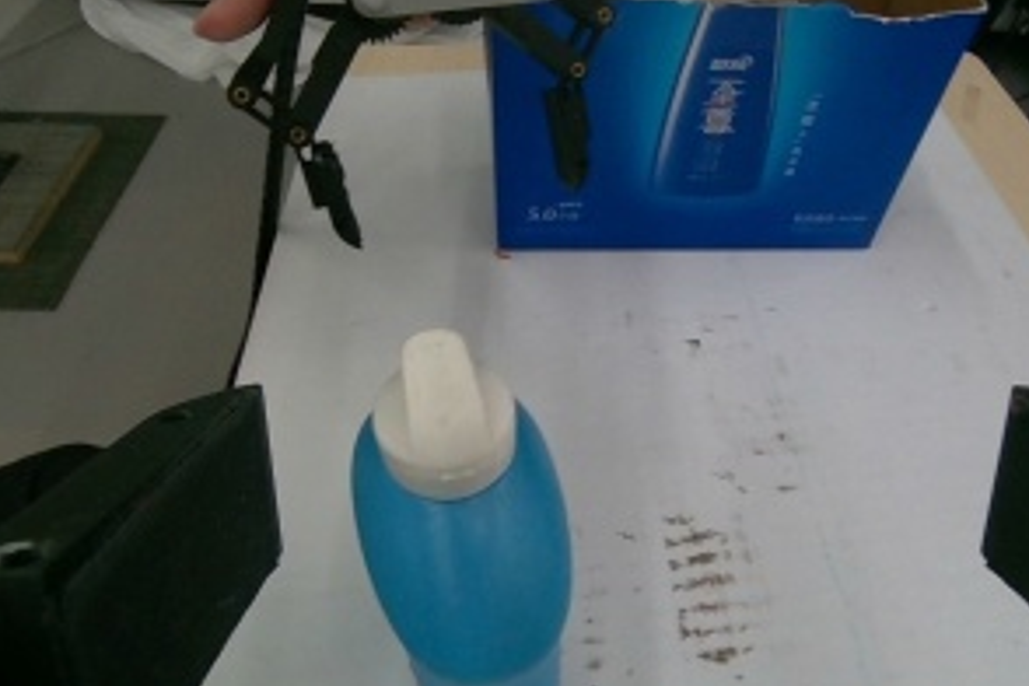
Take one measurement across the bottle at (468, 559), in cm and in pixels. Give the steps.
True size ≈ 5.1 cm
Edges: (371, 588), (570, 531)
Size in pixels = √((570 − 371)² + (588 − 531)²) = 207 px
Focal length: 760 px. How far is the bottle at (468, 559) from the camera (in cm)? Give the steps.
Distance = focal length × true size ÷ size in pixels = 760 × 5.1 ÷ 207 = 18.7 cm
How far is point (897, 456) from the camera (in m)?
0.395
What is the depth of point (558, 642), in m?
0.199
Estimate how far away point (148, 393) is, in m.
1.230
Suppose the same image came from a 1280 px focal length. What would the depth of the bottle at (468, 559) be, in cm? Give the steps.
Distance = focal length × true size ÷ size in pixels = 1280 × 5.1 ÷ 207 = 31.5 cm
